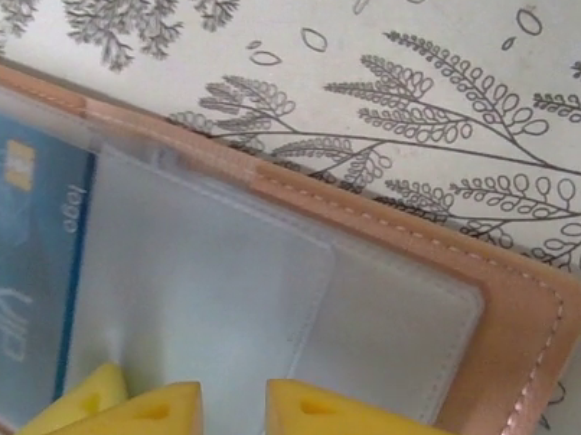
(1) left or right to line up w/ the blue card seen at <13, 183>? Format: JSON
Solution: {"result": "left"}
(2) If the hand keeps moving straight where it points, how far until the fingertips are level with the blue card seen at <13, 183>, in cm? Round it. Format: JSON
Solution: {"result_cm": 6}
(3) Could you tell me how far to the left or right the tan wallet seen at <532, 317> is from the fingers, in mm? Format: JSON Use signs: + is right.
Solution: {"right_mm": 48}
